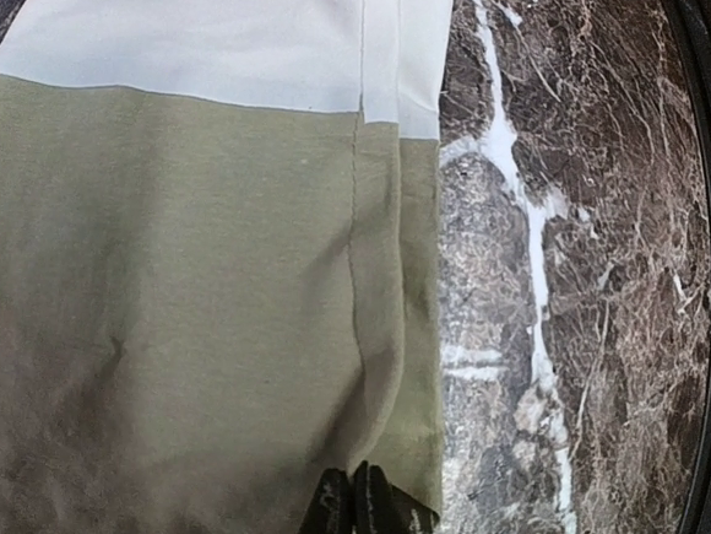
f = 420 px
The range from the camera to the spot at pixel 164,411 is 9.8 cm.
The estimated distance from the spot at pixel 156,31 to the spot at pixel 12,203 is 7.0 cm.
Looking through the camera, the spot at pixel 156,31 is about 10.8 cm away.
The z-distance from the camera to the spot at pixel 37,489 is 8.9 cm.
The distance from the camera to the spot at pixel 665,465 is 12.5 cm.
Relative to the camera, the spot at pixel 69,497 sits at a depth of 9.1 cm.
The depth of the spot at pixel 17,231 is 9.6 cm.
